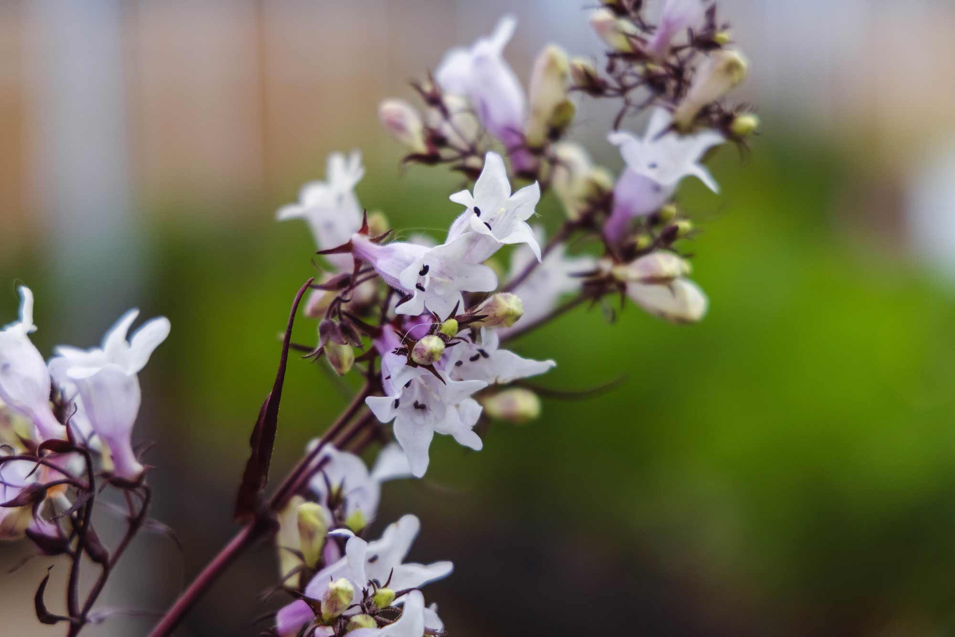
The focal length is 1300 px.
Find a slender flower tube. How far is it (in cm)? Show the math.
Location: (114, 384)
Endpoints: (114, 473), (122, 315)
Span in pixels = √((122 − 114)² + (473 − 315)²) = 158 px
Real span ≈ 2.4 cm
Depth = focal length × real span / span in pixels = 1300 × 2.4 / 158 = 19.7 cm
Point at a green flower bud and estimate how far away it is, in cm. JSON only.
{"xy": [311, 531], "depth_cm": 19.4}
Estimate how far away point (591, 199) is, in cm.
23.0
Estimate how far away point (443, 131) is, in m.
0.233
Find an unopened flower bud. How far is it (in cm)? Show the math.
Location: (547, 93)
Endpoints: (536, 147), (557, 46)
Span in pixels = √((557 − 536)² + (147 − 46)²) = 103 px
Real span ≈ 1.8 cm
Depth = focal length × real span / span in pixels = 1300 × 1.8 / 103 = 22.7 cm
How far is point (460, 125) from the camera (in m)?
0.237
